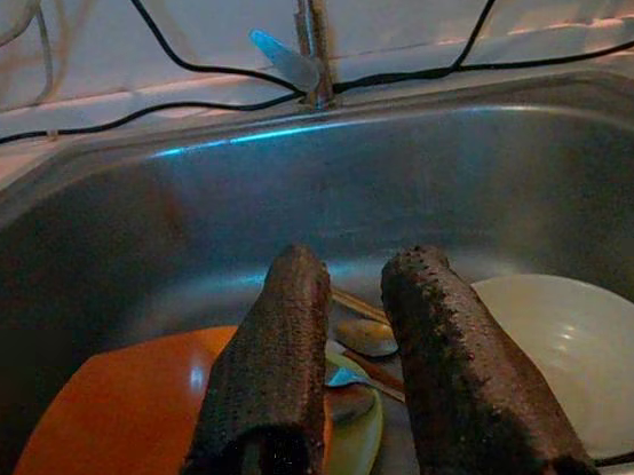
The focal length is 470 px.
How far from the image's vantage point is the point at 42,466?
27.8 centimetres

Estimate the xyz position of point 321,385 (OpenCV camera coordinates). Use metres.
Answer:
(0.001, 0.021, 0.066)

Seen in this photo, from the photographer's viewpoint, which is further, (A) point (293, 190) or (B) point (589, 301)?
(A) point (293, 190)

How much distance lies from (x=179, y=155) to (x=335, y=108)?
155 millimetres

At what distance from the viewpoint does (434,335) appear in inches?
2.83

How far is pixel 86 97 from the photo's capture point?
512 millimetres

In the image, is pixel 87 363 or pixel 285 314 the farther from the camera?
pixel 87 363

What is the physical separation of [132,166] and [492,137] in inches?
12.98

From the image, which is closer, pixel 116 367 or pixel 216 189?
pixel 116 367

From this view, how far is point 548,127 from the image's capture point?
1.236 feet

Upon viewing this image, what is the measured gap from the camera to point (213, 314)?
469 millimetres

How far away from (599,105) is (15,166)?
529 millimetres

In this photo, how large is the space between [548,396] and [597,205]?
34.3cm

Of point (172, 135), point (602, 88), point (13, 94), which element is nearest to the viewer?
point (602, 88)

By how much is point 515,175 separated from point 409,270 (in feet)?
1.172

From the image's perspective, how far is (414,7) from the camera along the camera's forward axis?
0.461m

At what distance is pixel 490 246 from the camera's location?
439 mm

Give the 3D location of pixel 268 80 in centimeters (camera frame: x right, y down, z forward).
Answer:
(-5.0, -16.3, 47.4)

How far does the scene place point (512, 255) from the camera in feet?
1.400

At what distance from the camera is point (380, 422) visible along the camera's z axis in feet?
1.098

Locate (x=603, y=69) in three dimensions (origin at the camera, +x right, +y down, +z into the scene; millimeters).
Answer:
(269, -158, 418)

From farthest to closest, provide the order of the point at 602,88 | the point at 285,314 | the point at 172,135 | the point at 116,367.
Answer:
the point at 172,135
the point at 602,88
the point at 116,367
the point at 285,314

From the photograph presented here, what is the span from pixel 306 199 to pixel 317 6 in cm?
18.0
